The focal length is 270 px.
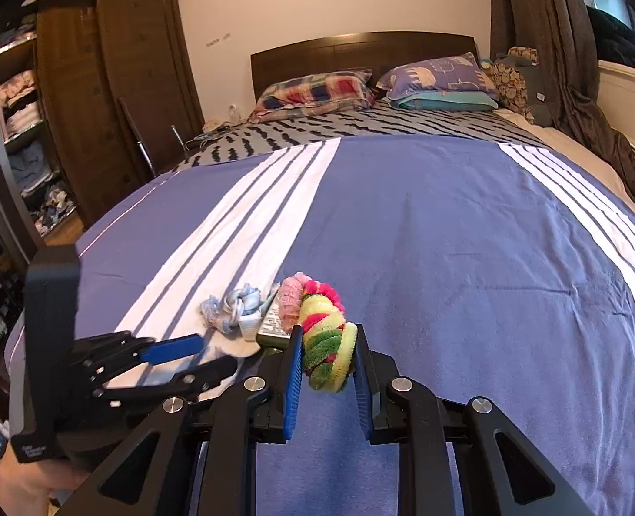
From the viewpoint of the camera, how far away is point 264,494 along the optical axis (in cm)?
11.2

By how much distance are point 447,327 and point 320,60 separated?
5.844 feet

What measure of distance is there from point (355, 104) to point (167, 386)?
4.520ft

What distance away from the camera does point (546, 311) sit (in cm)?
17.8

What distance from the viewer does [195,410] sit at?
2.59 inches

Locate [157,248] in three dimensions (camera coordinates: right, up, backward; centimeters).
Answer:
(-27.6, 1.8, -40.3)

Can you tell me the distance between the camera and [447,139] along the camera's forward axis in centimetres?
61.5

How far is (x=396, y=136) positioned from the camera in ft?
2.178

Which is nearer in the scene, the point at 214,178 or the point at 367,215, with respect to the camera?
the point at 367,215

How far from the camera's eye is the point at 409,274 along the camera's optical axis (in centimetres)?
24.7

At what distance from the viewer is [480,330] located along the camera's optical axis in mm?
180

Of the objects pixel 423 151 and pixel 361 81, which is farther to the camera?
pixel 361 81

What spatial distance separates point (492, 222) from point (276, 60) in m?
1.790

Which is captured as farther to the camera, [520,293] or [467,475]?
[520,293]

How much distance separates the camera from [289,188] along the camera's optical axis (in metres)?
0.481

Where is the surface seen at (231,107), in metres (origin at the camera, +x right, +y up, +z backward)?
(-0.653, 1.149, -1.733)

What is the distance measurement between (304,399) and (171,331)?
0.539 ft

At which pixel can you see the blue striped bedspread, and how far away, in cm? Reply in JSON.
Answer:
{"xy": [477, 244], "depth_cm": 26.6}
